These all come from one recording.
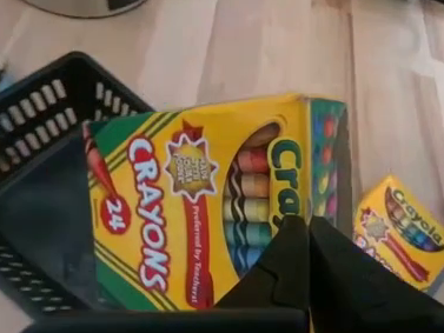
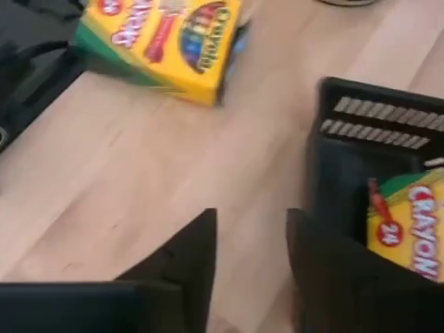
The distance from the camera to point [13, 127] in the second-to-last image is 0.238 meters.
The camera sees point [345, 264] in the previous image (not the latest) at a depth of 0.073 meters.
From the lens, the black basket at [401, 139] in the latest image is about 0.203 meters away.
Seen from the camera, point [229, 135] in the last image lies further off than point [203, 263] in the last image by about 0.138 meters.
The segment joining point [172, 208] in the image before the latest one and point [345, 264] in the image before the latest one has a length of 0.082 meters.
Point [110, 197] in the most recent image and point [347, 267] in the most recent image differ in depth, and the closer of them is point [347, 267] in the most recent image.
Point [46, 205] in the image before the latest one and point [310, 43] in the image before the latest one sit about 0.259 meters from each other.
